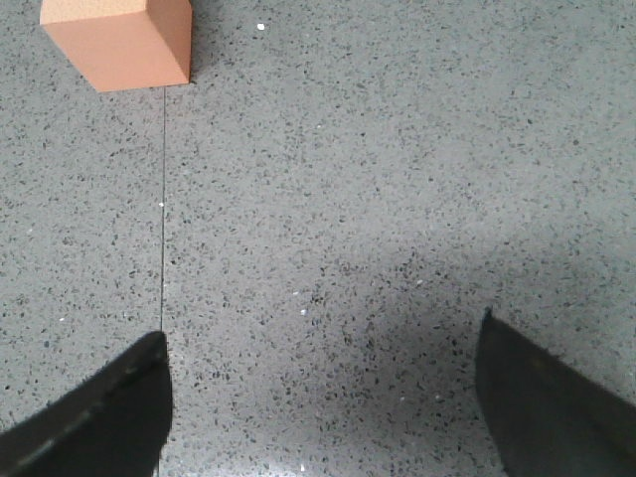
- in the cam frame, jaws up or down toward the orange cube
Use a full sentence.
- Judging by the wrist camera, the tool tip reaches alignment with the orange cube by moving up.
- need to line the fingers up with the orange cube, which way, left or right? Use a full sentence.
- With the gripper as reference, the orange cube sits to the left.
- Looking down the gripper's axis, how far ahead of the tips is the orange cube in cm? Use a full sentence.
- Along the gripper's pointing direction, the orange cube lies ahead of the fingertips by 19.3 centimeters.
